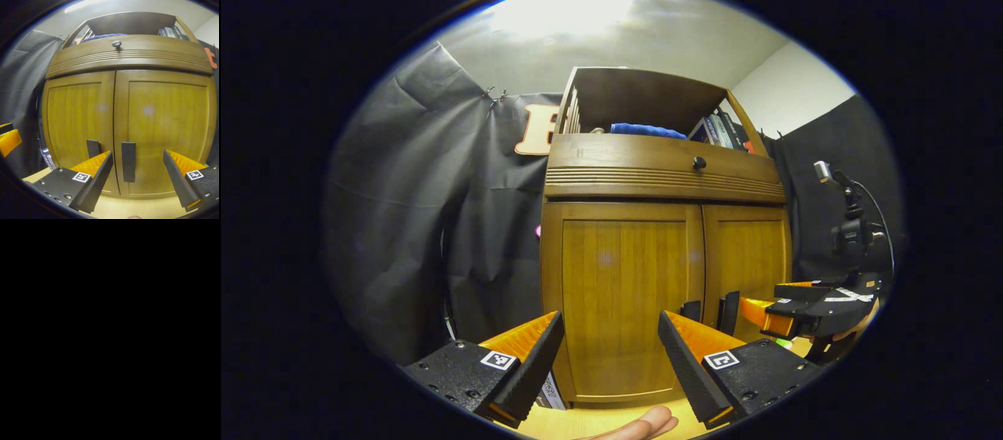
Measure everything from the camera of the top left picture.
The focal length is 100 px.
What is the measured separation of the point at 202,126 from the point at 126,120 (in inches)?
7.76

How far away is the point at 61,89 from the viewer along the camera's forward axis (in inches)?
10.90

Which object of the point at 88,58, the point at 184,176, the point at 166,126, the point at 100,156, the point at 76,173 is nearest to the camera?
the point at 184,176

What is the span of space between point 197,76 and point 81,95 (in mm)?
312

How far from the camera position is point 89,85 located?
248 millimetres

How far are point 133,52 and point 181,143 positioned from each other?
28.9cm

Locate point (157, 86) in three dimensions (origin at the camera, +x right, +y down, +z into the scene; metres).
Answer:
(0.105, -0.061, 0.194)

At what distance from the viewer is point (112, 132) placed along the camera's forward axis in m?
0.231

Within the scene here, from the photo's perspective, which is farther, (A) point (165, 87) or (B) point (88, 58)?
(B) point (88, 58)

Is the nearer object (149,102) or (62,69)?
(149,102)

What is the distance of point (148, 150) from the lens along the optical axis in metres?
0.199

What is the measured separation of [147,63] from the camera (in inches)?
7.70

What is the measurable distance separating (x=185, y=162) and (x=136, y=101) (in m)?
0.168

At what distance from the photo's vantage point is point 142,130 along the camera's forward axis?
204mm

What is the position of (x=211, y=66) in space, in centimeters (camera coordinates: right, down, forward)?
(27.6, -15.4, 13.4)

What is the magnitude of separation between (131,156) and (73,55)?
14.59 inches

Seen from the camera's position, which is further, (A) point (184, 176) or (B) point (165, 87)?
(B) point (165, 87)

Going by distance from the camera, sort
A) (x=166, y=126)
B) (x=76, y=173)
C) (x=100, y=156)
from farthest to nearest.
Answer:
(x=166, y=126)
(x=100, y=156)
(x=76, y=173)

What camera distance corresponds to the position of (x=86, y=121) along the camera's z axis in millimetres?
251

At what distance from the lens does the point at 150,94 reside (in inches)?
7.86

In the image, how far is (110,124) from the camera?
232 mm

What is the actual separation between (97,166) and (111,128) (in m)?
0.133

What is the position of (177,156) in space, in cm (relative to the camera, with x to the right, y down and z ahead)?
(9.1, 7.8, 9.7)
